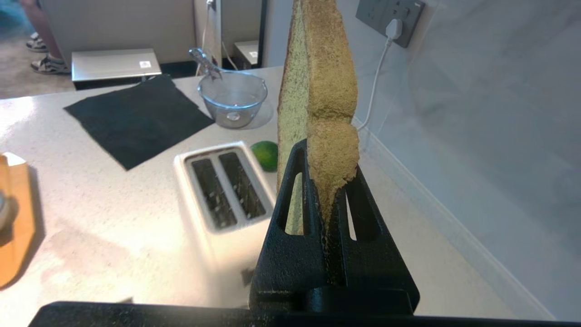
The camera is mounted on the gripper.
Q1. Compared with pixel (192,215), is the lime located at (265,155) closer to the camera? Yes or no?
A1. no

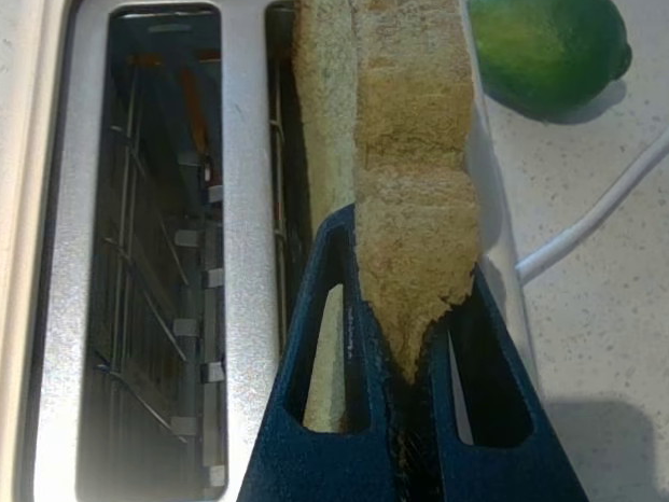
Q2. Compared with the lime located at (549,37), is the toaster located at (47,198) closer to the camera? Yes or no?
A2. yes

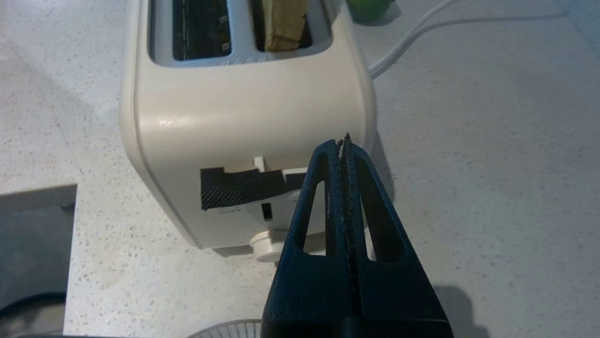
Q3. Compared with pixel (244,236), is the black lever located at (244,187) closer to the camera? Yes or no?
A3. yes

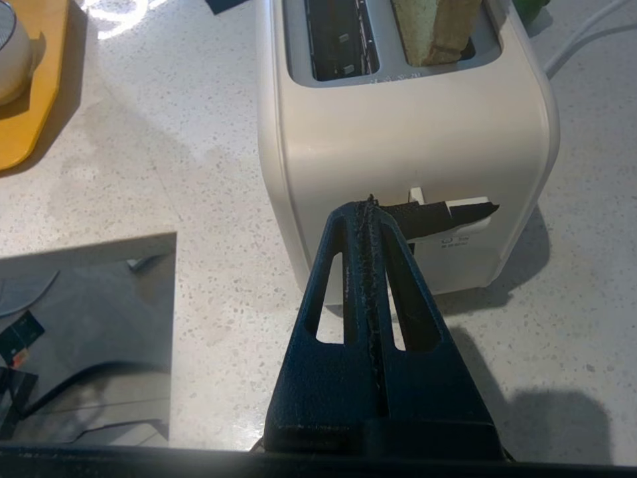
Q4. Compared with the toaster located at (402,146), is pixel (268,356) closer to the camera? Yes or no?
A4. no

